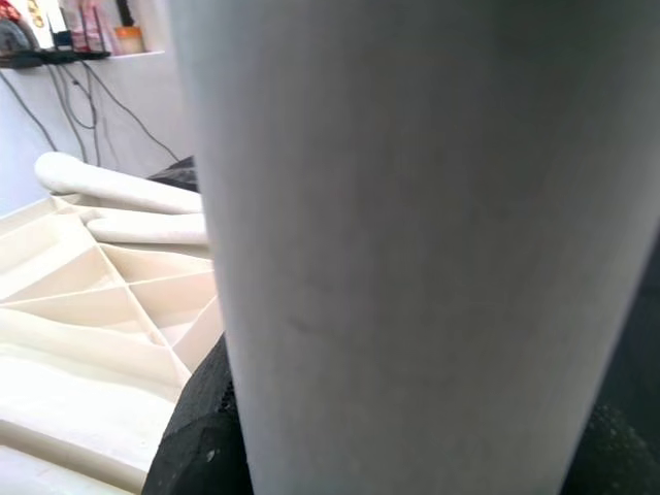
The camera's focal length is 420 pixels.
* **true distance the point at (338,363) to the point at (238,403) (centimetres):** 2
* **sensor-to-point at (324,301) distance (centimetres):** 6
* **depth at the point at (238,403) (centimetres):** 7
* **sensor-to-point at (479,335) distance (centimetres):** 6
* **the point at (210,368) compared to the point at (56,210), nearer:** point at (210,368)
